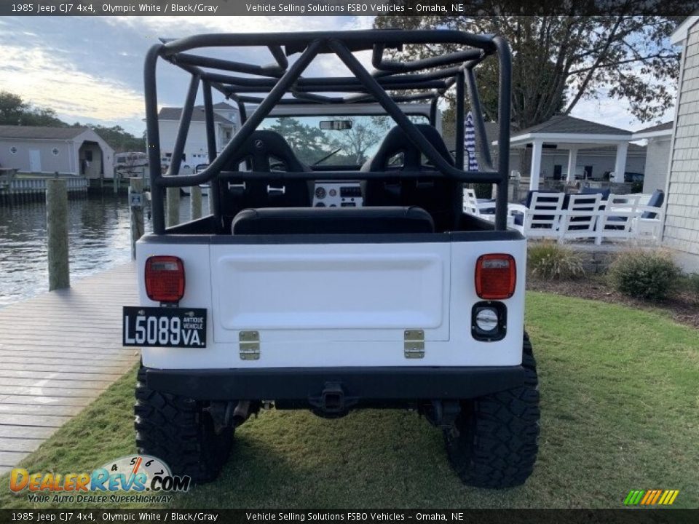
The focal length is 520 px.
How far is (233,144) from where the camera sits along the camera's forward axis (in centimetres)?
221

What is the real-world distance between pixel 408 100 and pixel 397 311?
2.89 meters

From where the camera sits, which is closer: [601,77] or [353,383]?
[353,383]

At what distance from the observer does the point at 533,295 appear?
6.97 meters

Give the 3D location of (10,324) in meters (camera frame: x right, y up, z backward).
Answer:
(-3.60, -0.66, -5.57)

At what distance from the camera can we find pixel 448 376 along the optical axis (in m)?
2.19

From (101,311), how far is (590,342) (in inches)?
211

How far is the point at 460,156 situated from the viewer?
3.80m

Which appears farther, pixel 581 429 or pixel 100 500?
pixel 581 429

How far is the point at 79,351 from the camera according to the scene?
4781 mm

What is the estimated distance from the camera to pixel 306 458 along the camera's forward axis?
3.01 m

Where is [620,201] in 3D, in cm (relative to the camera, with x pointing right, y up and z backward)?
(788, 177, -1525)

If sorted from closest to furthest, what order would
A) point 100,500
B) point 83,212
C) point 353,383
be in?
point 353,383 → point 100,500 → point 83,212

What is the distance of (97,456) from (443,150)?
265 centimetres

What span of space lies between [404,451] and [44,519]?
187 centimetres

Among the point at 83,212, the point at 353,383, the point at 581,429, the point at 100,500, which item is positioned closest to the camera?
the point at 353,383

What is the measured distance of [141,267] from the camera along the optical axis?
2.22m

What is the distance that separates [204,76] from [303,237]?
5.76 ft

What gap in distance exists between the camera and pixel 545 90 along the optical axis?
84.3ft

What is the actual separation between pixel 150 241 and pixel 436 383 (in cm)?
134

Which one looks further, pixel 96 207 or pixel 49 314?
pixel 96 207

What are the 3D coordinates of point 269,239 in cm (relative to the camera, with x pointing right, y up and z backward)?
(-33, 10, -219)

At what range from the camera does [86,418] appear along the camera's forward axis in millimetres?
3422
